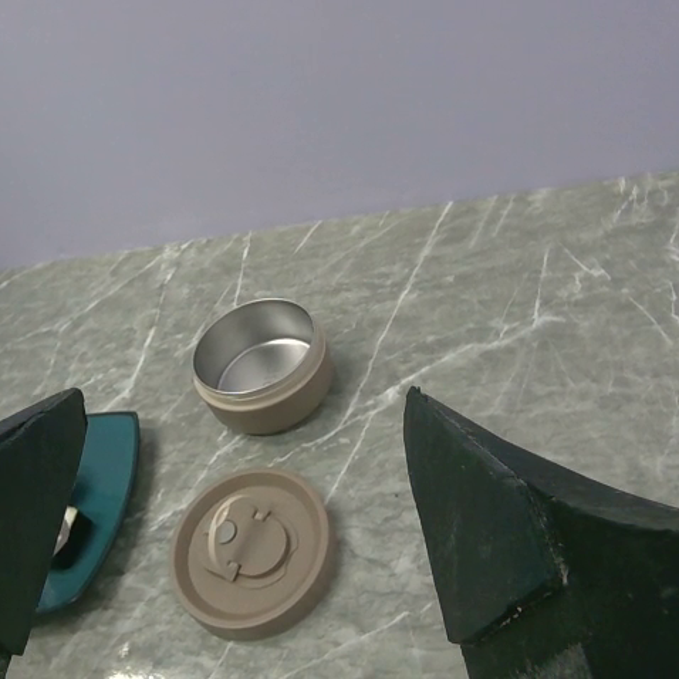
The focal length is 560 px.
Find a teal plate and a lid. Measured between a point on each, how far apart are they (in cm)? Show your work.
Teal plate: at (105, 472), depth ≈ 47.1 cm
Lid: at (254, 540), depth ≈ 37.7 cm
Difference in the image plane ≈ 12.9 cm
Depth difference = 47.1 − 37.7 = 9.4 cm
Total distance = √(difference in the image plane² + depth difference²) = √(12.9² + 9.4²) = 16.0 cm
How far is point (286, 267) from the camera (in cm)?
62.4
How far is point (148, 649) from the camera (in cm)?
36.4
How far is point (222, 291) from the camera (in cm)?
63.3
